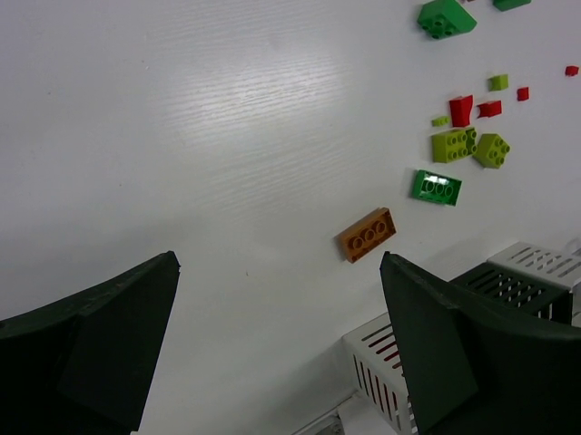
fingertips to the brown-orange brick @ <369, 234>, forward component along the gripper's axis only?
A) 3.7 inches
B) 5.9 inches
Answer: B) 5.9 inches
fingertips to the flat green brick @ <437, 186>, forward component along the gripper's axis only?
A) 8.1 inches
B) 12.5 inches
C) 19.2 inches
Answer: A) 8.1 inches
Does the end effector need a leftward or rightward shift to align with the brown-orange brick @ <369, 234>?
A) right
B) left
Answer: A) right
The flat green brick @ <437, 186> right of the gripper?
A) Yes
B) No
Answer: A) Yes
